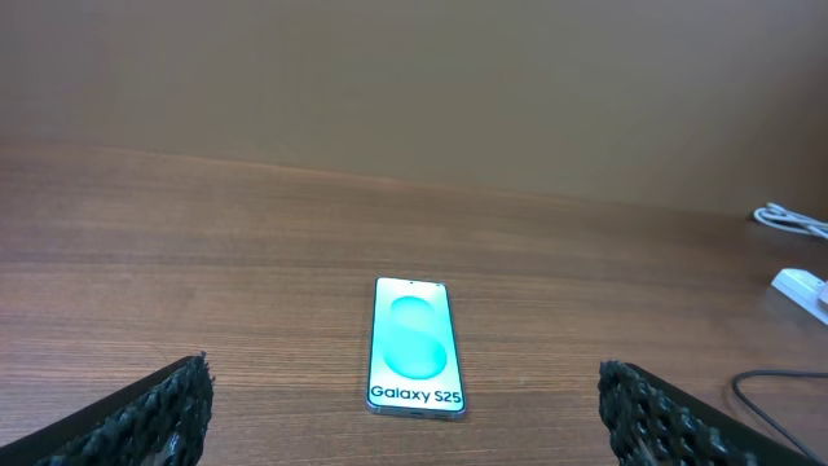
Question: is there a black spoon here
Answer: no

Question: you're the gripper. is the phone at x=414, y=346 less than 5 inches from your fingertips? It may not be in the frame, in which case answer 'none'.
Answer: no

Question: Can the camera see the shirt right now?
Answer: no

